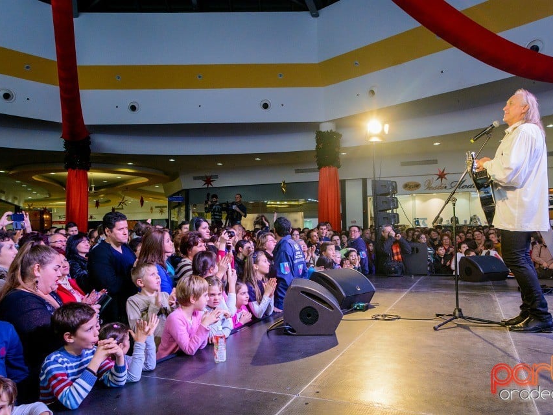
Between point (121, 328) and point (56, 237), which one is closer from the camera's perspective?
point (121, 328)

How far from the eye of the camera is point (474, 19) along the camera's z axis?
7683mm

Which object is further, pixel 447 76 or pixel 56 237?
pixel 447 76

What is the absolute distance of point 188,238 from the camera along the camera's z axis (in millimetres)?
3822

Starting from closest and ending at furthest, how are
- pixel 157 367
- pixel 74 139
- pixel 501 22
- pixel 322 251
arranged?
pixel 157 367
pixel 322 251
pixel 501 22
pixel 74 139

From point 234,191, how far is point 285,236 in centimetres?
1082

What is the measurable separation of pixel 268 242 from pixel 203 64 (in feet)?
23.8

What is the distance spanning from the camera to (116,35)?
1050 cm

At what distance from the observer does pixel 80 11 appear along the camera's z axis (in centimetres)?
1062

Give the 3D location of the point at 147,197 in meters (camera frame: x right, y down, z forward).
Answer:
(-6.83, -0.53, 21.72)

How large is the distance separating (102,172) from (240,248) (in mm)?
11420

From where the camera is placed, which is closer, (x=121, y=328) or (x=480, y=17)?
(x=121, y=328)

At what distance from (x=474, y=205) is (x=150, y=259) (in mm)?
11020

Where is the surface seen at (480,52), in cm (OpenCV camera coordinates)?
(308, -234, 603)

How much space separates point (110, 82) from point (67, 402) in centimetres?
1026

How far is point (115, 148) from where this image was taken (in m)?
11.8

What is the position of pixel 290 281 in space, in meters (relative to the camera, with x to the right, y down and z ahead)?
(0.14, 0.76, 4.21)

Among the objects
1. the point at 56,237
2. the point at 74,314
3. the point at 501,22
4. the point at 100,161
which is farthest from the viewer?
the point at 100,161

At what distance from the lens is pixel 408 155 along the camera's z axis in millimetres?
12644

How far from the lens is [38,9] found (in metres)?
10.0

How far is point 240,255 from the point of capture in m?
4.67

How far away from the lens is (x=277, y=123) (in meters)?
10.9

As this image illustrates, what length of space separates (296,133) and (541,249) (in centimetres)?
709
